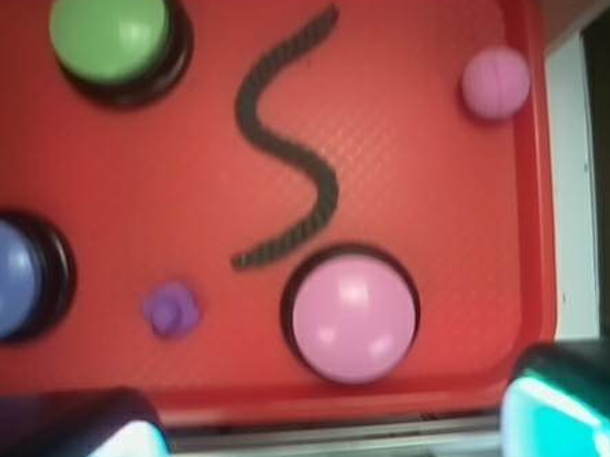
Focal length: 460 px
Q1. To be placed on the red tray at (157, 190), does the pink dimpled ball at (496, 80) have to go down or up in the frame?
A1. down

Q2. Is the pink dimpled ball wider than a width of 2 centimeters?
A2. Yes.

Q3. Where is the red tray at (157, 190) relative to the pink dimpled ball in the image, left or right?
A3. left

